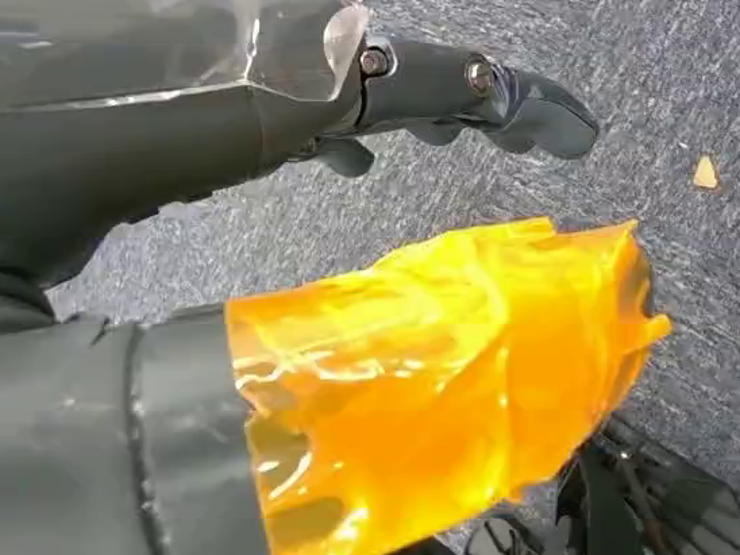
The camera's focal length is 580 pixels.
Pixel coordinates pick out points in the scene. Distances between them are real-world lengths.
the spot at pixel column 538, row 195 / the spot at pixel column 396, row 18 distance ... 36.8 centimetres
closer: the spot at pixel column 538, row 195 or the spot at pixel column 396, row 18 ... the spot at pixel column 538, row 195
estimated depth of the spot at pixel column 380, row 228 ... 86.5 centimetres
